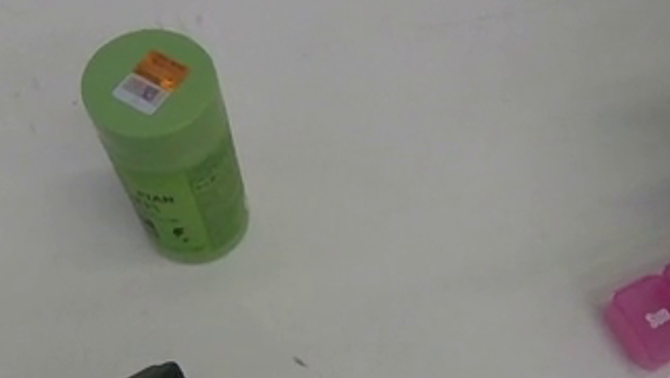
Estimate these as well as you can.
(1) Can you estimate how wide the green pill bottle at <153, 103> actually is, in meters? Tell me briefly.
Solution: The green pill bottle at <153, 103> has a width of 0.046 meters.
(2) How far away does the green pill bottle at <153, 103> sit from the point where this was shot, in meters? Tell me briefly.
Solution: Measured from the camera, the green pill bottle at <153, 103> is 0.296 meters away.
